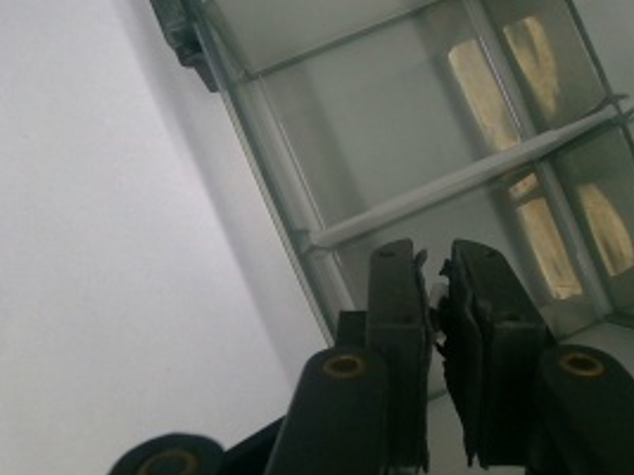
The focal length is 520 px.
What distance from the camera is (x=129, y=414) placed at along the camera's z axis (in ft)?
0.461

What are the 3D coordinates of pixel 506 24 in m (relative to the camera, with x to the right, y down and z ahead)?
(0.049, -0.054, 0.127)

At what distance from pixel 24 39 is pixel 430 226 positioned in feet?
0.379

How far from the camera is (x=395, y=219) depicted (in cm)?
13.3

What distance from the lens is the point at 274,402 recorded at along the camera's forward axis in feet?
0.451

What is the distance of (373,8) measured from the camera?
125 millimetres

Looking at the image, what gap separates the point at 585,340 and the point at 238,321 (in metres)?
0.089

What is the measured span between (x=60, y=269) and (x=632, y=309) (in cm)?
14.4

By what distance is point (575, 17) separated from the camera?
0.304ft

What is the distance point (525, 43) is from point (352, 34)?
44 mm

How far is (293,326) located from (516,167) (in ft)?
0.236

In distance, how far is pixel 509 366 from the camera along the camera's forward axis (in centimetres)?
6.6

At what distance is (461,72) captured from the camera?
134mm

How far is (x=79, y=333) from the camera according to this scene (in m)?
0.142

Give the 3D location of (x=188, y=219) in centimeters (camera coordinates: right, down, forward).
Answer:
(-3.3, -0.5, 14.0)

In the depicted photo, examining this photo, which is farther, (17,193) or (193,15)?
(17,193)

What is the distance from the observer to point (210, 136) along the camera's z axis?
5.53 inches

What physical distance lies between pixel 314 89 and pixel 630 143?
7.8cm

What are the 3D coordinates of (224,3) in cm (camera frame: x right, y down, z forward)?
(-1.7, -4.3, 10.0)

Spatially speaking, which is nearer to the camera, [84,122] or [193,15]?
[193,15]

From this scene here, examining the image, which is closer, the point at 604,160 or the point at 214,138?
the point at 604,160
